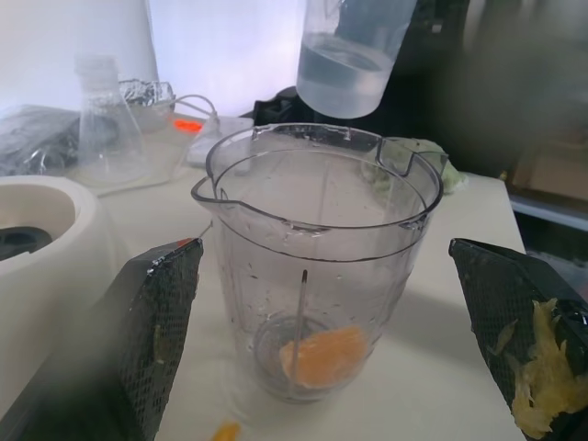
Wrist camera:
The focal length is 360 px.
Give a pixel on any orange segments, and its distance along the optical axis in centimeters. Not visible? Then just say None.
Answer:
column 323, row 356, 22.1 cm
